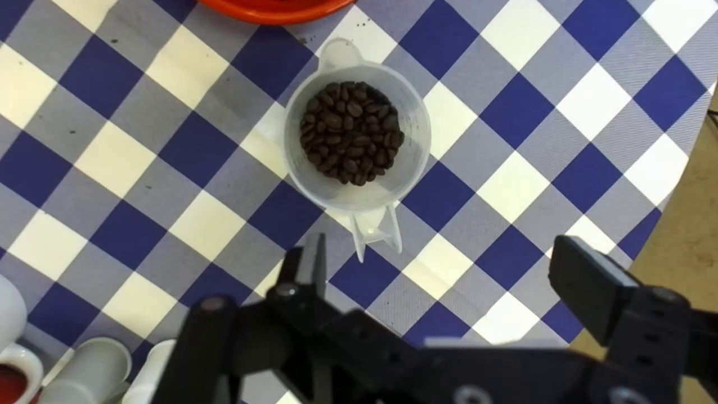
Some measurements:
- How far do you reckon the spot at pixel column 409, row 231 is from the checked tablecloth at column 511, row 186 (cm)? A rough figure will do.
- 9 cm
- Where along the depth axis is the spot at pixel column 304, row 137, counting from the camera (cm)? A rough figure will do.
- 28 cm
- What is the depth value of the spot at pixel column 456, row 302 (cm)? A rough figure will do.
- 35 cm
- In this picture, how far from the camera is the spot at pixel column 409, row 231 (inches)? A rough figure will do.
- 13 in
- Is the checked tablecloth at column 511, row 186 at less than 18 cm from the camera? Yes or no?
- no
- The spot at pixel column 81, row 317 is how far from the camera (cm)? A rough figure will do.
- 33 cm
